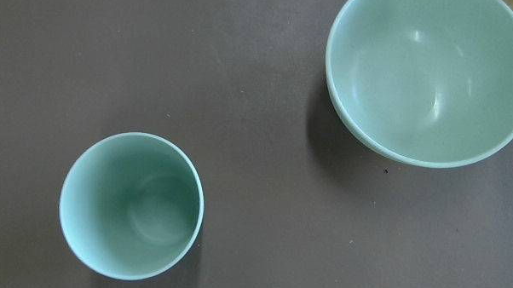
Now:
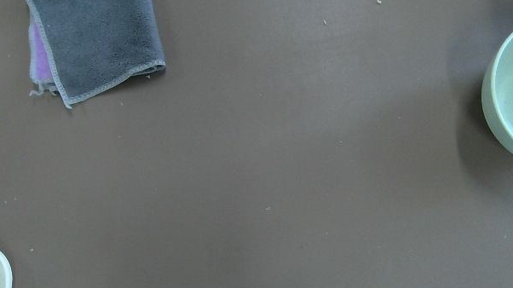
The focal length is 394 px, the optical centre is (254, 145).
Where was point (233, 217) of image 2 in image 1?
[24, 198]
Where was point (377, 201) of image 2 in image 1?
[203, 188]
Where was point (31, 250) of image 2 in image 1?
out of view
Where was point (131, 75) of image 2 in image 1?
out of view
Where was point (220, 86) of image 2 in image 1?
[32, 39]
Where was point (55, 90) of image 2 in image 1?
out of view
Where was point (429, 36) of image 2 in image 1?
out of view
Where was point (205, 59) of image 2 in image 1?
[19, 6]
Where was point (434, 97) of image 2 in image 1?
[285, 70]
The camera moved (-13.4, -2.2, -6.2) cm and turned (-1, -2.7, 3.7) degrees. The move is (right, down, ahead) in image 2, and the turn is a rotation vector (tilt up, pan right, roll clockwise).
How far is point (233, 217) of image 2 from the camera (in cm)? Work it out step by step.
Same point in image 1: (24, 198)
Lens distortion: small
Corrected for the turn = (24, 198) rotated by (1, 2.7, -3.7) degrees = (52, 203)
Parallax in x = 52 - 233 = -181 px
Pixels from centre = 52 - 254 = -202 px
Depth = (focal length * move right - pixels from centre * move ahead) / parallax = (394 * (-13.4) - (-202) * (-6.2)) / (-181) = (-5279.6 - 1252.4) / (-181) = -6532 / (-181) = 36.1 cm
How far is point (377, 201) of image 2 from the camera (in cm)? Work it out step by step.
Same point in image 1: (203, 188)
Lens distortion: small
Corrected for the turn = (203, 188) rotated by (1, 2.7, -3.7) degrees = (224, 183)
Parallax in x = 224 - 377 = -153 px
Pixels from centre = 224 - 254 = -30 px
Depth = (focal length * move right - pixels from centre * move ahead) / parallax = (394 * (-13.4) - (-30) * (-6.2)) / (-153) = (-5279.6 - 186) / (-153) = -5465.6 / (-153) = 35.7 cm
